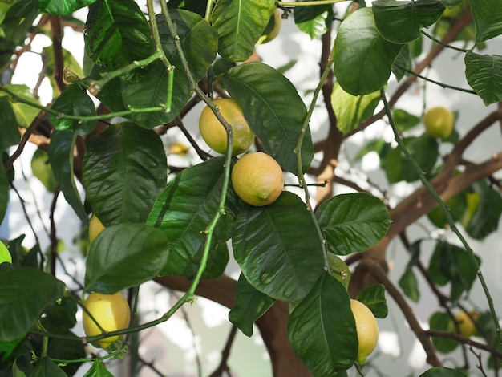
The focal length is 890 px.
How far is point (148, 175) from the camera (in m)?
1.093
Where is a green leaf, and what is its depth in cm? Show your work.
Pixel: (195, 216)
Edge pixels: (184, 273), (203, 162)
Size in pixels = √((203 − 184)² + (273 − 162)²) = 113 px
True size ≈ 12.7 cm
Depth = focal length × true size / size in pixels = 890 × 12.7 / 113 = 100.0 cm
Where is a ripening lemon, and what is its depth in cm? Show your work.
Pixel: (364, 330)
Edge pixels: (360, 302), (365, 362)
Size in pixels = √((365 − 360)² + (362 − 302)²) = 60 px
True size ≈ 6.9 cm
Depth = focal length × true size / size in pixels = 890 × 6.9 / 60 = 102.3 cm
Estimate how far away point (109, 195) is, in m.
1.075
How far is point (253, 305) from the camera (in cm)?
103.5
